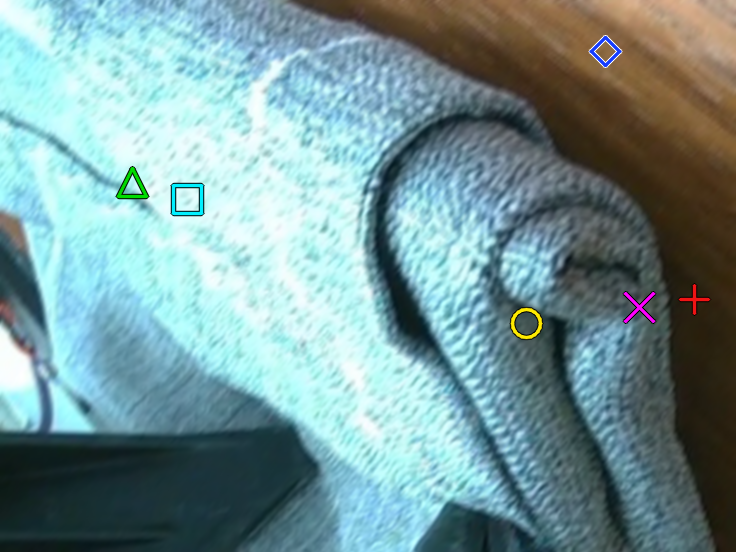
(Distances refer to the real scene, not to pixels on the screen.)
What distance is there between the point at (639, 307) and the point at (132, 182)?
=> That's roughly 8.5 cm.
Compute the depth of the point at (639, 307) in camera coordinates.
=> It's 8.8 cm away.
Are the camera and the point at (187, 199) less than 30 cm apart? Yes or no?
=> Yes.
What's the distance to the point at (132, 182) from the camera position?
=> Close to 14.6 cm.
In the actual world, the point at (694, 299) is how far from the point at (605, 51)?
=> Around 2.6 cm, point to point.
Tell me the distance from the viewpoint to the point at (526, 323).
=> Its depth is about 9.1 cm.
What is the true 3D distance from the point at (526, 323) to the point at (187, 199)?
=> Roughly 5.7 cm in a straight line.
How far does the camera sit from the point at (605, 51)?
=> About 8.8 cm.
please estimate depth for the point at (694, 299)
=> 9.4 cm or so.
